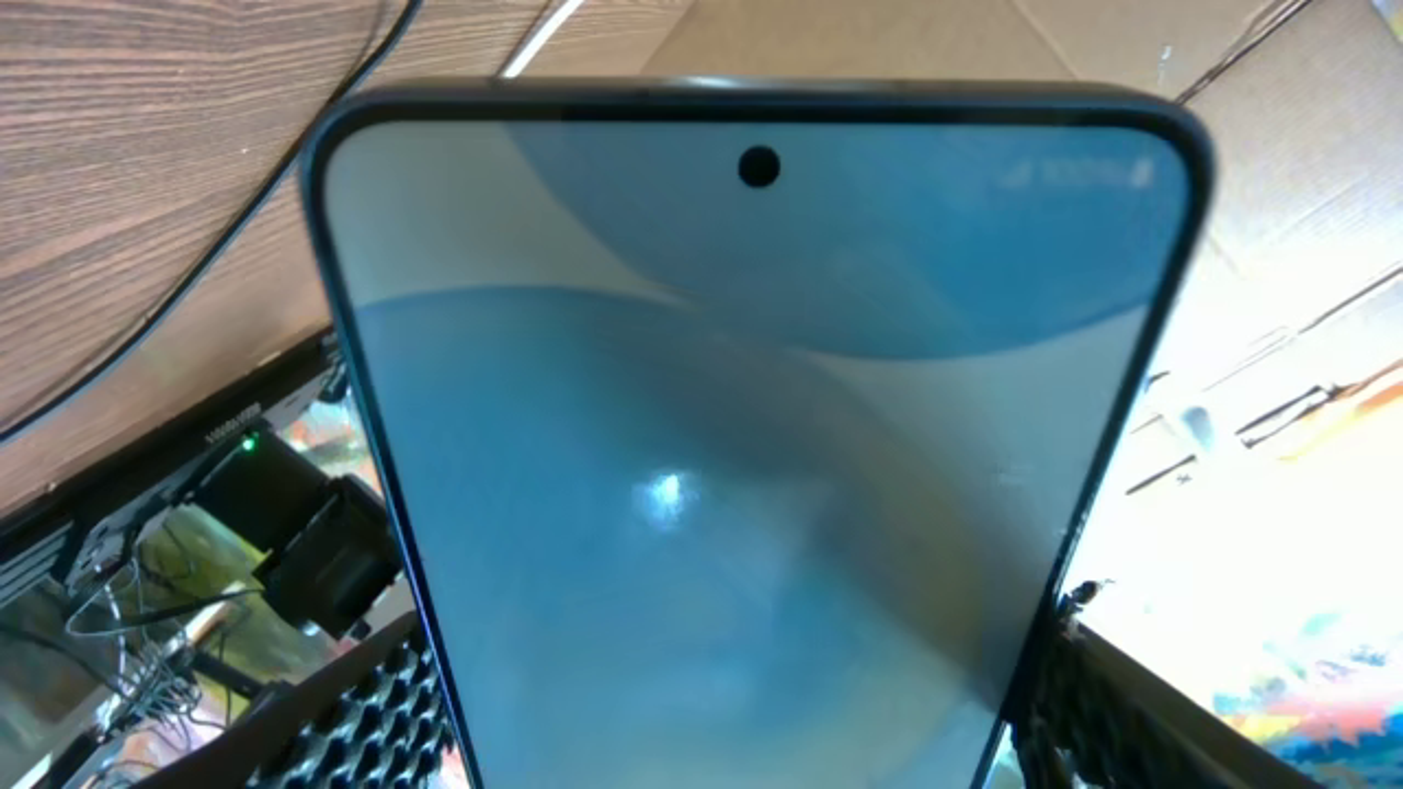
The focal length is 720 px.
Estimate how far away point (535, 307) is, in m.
0.064
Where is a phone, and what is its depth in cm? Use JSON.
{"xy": [748, 321], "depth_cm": 6.6}
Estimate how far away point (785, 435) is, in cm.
7.2
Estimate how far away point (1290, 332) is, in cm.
82.4
